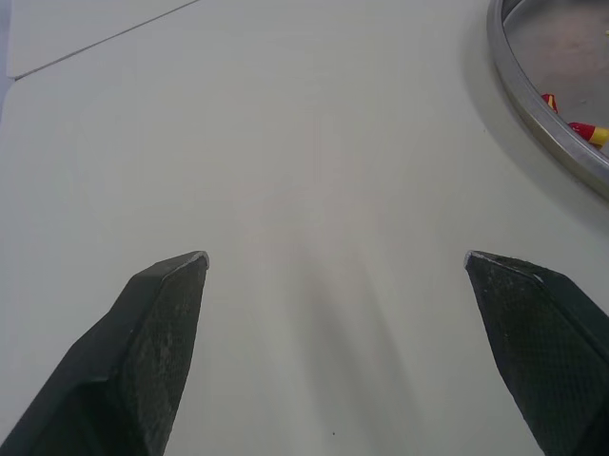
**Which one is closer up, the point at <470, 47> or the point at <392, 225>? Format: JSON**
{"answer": "point at <392, 225>"}

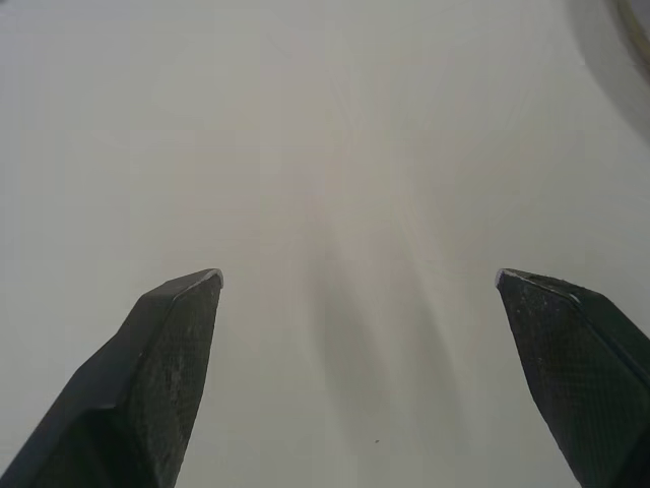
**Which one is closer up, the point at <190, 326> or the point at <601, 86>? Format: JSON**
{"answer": "point at <190, 326>"}

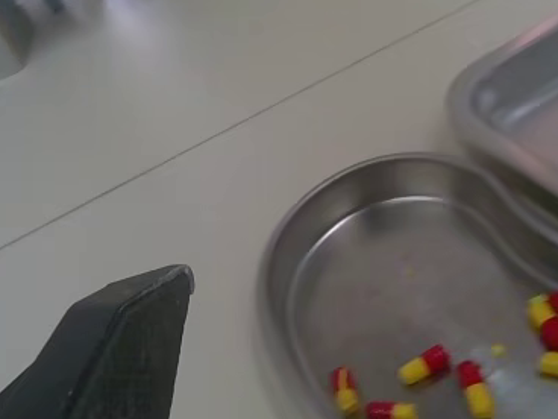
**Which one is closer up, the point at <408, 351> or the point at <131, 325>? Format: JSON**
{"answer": "point at <131, 325>"}

